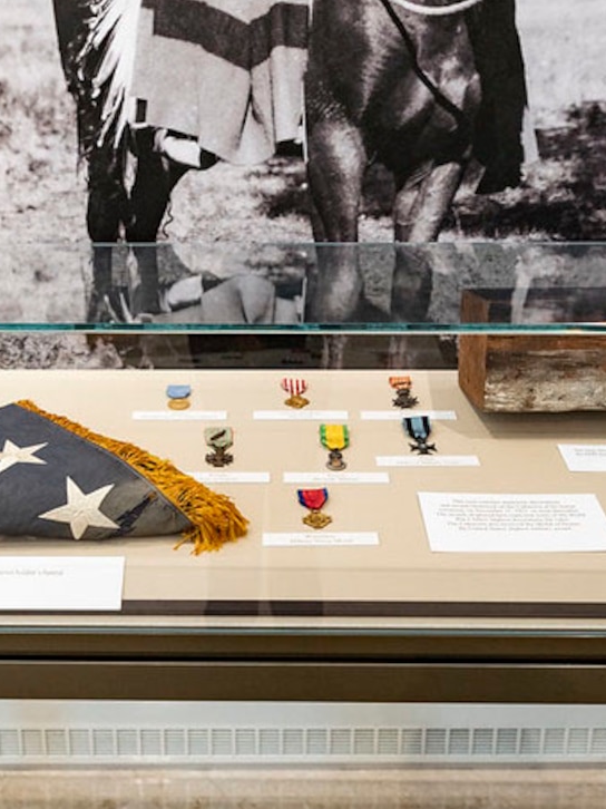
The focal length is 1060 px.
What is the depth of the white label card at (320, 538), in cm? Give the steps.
Edges: (261, 539), (378, 539)
Real size ≈ 15.1 cm
Size in the image = 378 − 261 = 117 px
Depth = focal length × real size / size in the image = 1060 × 15.1 / 117 = 136.8 cm
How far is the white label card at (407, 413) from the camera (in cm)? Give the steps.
Edges: (360, 415), (456, 415)
Real size ≈ 15.0 cm
Size in the image = 456 − 360 = 96 px
Depth = focal length × real size / size in the image = 1060 × 15.0 / 96 = 165.6 cm
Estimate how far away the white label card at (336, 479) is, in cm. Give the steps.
Edges: (282, 479), (389, 479)
Real size ≈ 15.1 cm
Size in the image = 389 − 282 = 107 px
Depth = focal length × real size / size in the image = 1060 × 15.1 / 107 = 149.6 cm
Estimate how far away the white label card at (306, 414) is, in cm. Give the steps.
Edges: (252, 414), (348, 416)
Real size ≈ 15.1 cm
Size in the image = √((348 − 252)² + (416 − 414)²) = 96 px
Depth = focal length × real size / size in the image = 1060 × 15.1 / 96 = 166.7 cm
